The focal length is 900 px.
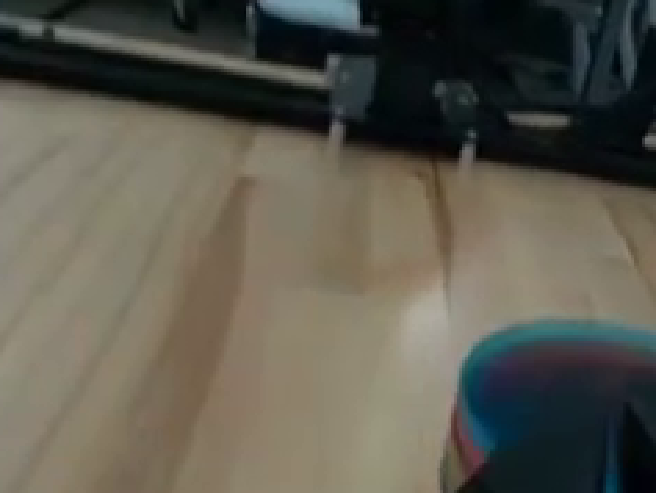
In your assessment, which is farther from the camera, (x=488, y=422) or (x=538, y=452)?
(x=488, y=422)

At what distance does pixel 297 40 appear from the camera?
261.2 cm

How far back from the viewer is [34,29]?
0.851 m

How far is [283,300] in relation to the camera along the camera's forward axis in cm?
49.0

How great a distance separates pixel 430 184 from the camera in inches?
26.86

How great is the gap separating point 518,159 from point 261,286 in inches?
13.37

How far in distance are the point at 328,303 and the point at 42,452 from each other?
175 millimetres

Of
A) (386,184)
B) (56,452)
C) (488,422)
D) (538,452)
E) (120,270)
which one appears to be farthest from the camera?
(386,184)

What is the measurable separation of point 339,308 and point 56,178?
0.688 feet

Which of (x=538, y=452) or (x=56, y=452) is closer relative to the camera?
(x=538, y=452)

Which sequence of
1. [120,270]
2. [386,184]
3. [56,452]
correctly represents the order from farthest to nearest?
[386,184] → [120,270] → [56,452]

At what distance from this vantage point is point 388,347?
0.458 meters

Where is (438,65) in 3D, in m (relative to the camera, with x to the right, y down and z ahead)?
(0.093, -0.150, 0.744)

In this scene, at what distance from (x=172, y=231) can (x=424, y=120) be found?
0.920 ft

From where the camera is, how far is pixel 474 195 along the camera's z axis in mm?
672

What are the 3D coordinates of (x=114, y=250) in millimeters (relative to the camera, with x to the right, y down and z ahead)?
(-109, 3, 515)

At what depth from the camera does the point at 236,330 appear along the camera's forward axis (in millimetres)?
455

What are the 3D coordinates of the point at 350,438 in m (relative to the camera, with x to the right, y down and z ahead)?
(0.011, 0.081, 0.386)

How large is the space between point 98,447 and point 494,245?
1.019 ft

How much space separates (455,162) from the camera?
2.432 feet

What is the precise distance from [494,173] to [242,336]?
0.344 m

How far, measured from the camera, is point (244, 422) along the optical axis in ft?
1.280
